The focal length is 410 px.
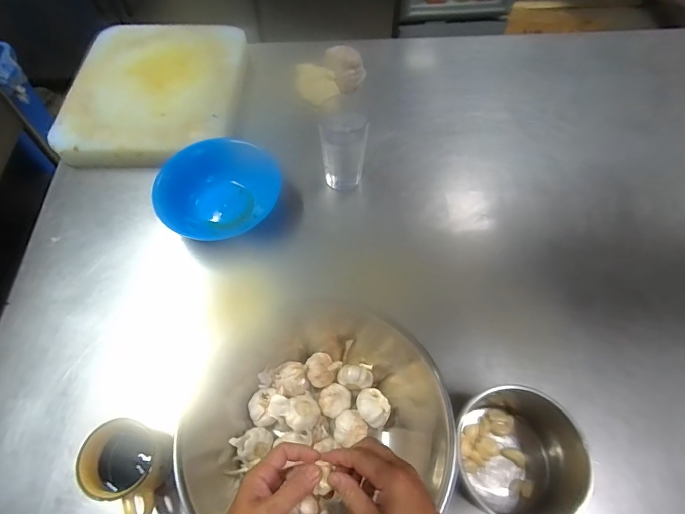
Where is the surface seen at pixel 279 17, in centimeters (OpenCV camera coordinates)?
(-26.9, -102.3, 173.7)

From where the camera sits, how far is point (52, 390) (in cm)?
61.9

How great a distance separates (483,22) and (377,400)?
2165 millimetres

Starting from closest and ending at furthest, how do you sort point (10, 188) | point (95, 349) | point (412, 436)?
point (412, 436) < point (95, 349) < point (10, 188)

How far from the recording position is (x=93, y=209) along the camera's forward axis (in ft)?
2.488

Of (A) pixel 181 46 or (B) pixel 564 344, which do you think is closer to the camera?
(B) pixel 564 344

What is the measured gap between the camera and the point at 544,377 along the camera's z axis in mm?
625

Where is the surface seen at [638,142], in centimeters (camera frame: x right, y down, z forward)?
(66.9, -25.9, 91.6)

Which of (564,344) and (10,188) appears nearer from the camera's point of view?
(564,344)

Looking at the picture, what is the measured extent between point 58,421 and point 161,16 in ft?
5.962

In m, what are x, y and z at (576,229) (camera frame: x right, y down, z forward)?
(0.438, -0.051, 0.760)

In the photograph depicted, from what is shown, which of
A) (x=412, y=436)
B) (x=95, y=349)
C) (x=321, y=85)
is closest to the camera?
(x=412, y=436)

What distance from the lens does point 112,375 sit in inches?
25.05

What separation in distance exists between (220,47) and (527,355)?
91.0cm

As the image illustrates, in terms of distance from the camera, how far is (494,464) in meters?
0.576

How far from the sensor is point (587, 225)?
2.511 ft

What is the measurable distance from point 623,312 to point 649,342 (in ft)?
0.191

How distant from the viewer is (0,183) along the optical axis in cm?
132.5

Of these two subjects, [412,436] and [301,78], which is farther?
[301,78]

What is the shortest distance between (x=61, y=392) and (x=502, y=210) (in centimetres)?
81.1

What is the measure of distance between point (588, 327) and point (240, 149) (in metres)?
0.682

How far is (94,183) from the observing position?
77.6 cm

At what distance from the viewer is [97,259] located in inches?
28.84
